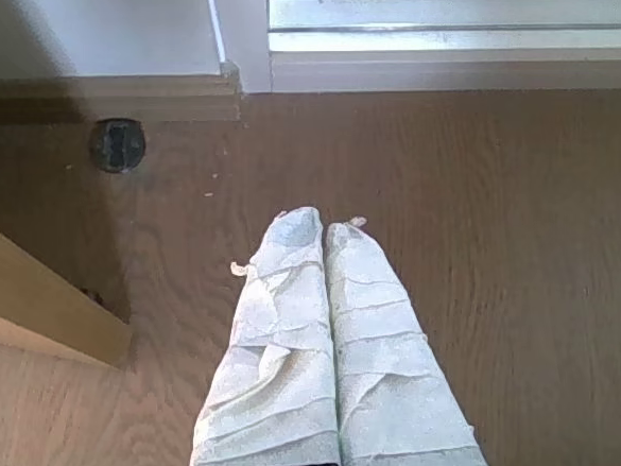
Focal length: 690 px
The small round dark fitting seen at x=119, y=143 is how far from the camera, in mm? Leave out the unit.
753
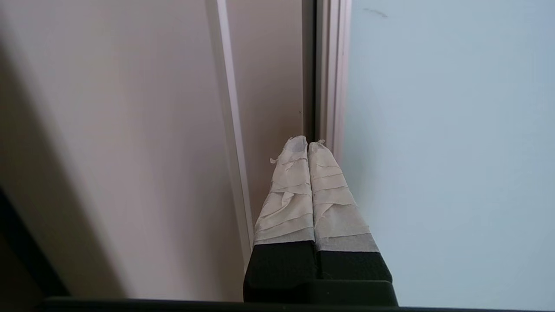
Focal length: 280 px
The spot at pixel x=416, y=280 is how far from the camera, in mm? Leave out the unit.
286
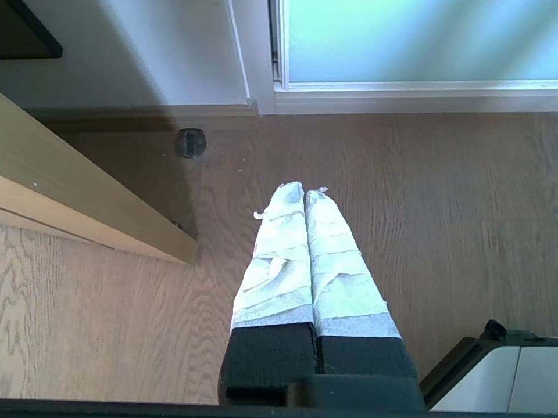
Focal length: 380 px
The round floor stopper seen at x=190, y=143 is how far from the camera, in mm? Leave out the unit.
757
